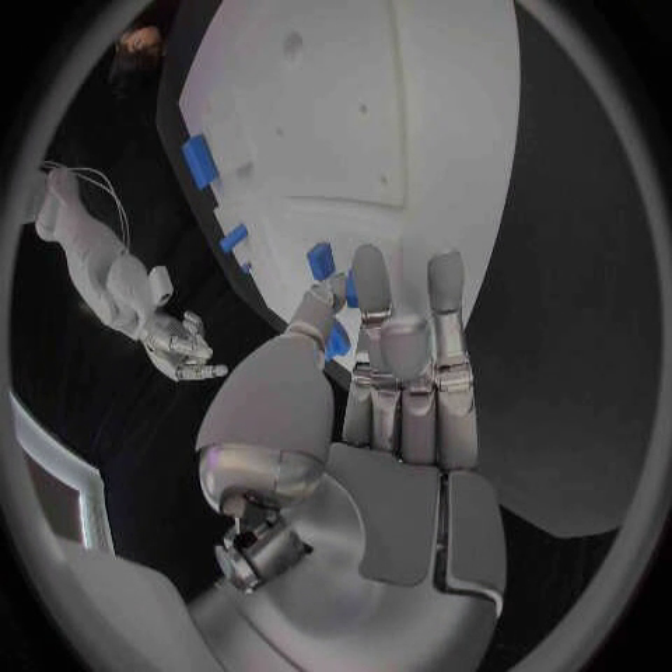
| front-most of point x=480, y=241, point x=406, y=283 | Point x=480, y=241. |
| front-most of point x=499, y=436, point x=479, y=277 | Point x=479, y=277. |
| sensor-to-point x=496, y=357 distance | 5 inches. |
